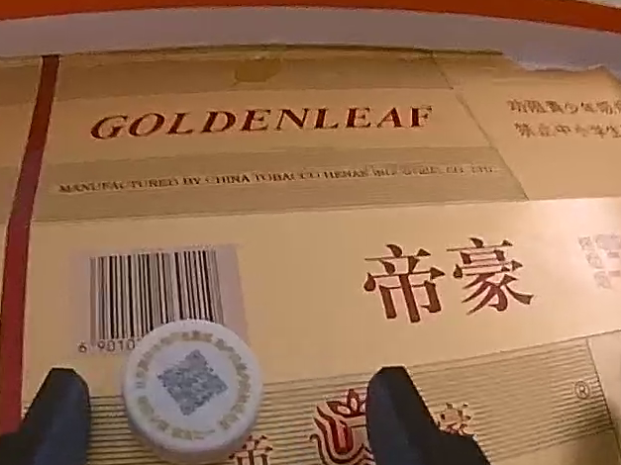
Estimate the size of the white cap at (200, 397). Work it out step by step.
True size ~ 2.9 cm
Opposite edges: (142, 338), (242, 439)
Size in the image = sqrt((242 - 142)**2 + (439 - 338)**2) = 142 px
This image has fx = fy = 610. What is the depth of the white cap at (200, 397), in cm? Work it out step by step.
Distance from the camera = focal length * true size / size in the image = 610 * 2.9 / 142 = 12.5 cm
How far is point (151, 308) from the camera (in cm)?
14.2
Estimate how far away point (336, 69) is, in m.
0.214
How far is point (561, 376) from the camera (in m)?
0.138
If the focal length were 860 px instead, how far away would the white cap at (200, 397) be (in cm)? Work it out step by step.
Distance from the camera = focal length * true size / size in the image = 860 * 2.9 / 142 = 17.6 cm
